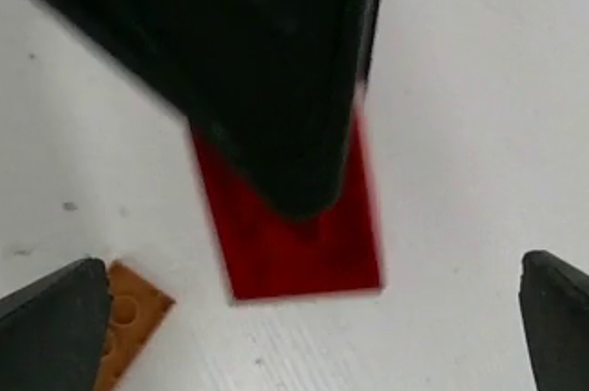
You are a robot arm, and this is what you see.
For this image, determine the depth of the orange-brown lego located at 140,308. Answer in inches.
Answer:
11.9
Estimate how far the orange-brown lego located at 140,308 sits to the left or right of the gripper tips. Answer in inches. Count right as positive.
Answer:
-3.1
